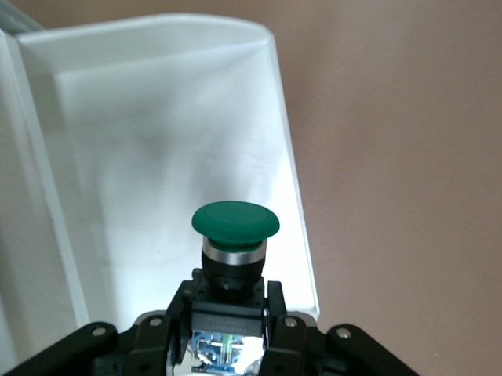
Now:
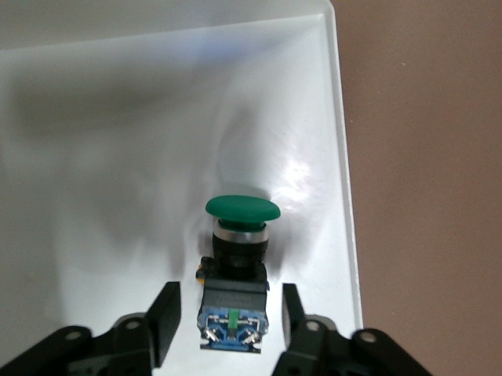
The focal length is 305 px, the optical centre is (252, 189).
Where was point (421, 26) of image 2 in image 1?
[345, 46]
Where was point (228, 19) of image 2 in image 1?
[203, 50]
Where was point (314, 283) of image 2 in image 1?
hidden
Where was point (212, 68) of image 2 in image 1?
[194, 81]
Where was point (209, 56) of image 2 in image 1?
[191, 73]
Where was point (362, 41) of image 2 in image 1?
[303, 58]
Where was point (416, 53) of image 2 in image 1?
[343, 65]
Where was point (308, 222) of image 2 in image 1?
[263, 180]
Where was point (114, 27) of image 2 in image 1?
[131, 58]
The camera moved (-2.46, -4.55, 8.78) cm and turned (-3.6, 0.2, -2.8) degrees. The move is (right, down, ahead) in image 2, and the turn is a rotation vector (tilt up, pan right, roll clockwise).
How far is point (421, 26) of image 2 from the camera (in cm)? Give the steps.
Same point in image 1: (345, 46)
Lens distortion: small
Without the rotation = (345, 46) rotated by (3.6, -0.2, 2.8) degrees = (354, 27)
Parallax in x = 354 - 421 = -67 px
Pixels from centre = 354 - 252 = 102 px
Depth = (focal length * move right - pixels from centre * move ahead) / parallax = (305 * (-2.46) - 102 * 8.78) / (-67) = (-750.3 - 895.56) / (-67) = -1645.86 / (-67) = 24.6 cm
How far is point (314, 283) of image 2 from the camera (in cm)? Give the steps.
Same point in image 1: hidden, so can't triangulate
Estimated depth ≈ 19.1 cm
